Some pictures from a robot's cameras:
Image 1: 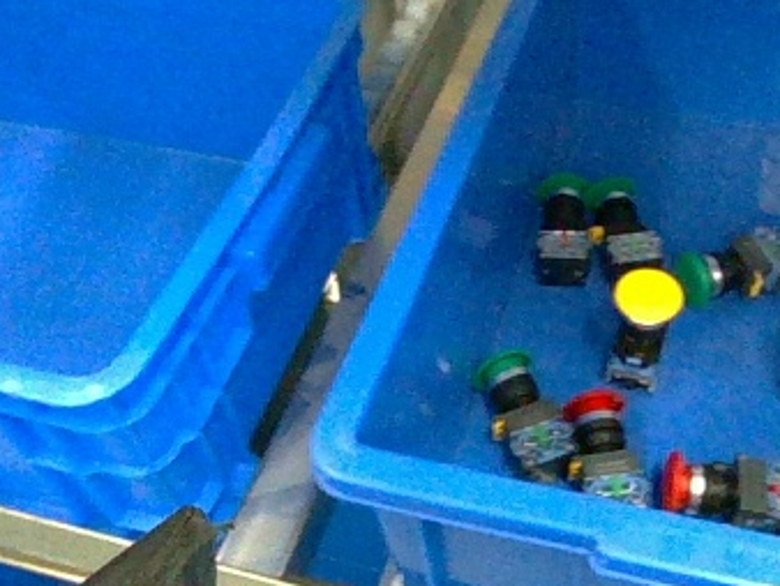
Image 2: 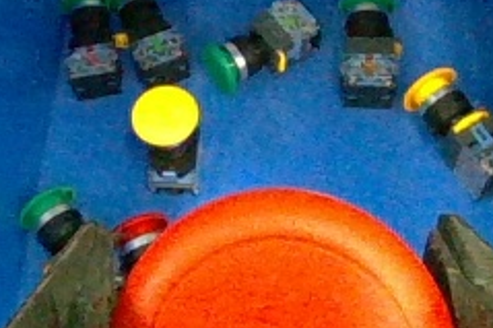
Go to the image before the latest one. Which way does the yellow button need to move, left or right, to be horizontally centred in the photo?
left
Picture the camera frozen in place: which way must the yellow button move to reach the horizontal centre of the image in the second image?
right
